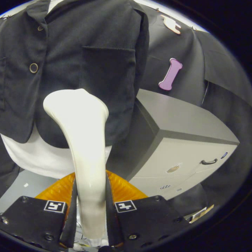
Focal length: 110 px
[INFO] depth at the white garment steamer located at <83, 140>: 11.5 cm.
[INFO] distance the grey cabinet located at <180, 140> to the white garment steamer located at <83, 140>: 16.9 cm.
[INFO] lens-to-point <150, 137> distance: 19.0 cm.
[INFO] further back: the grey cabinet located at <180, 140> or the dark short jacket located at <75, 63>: The grey cabinet.
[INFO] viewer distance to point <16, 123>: 17.2 cm.
